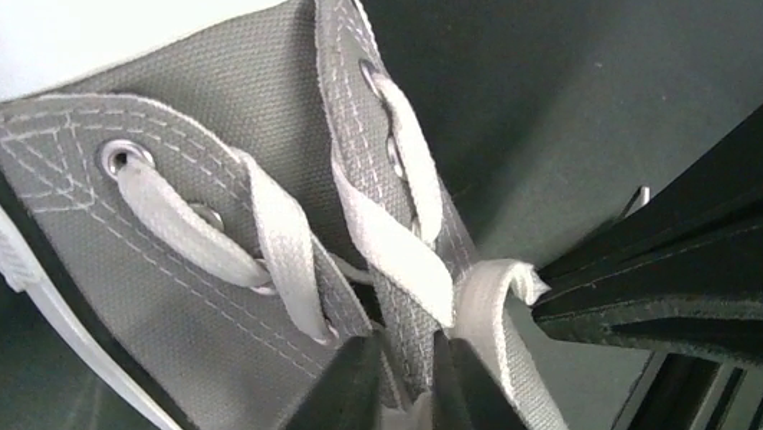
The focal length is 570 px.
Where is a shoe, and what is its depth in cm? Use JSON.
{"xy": [187, 148], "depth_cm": 9.6}
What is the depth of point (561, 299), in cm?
12.7
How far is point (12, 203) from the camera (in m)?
0.098
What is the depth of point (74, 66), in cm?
9.3
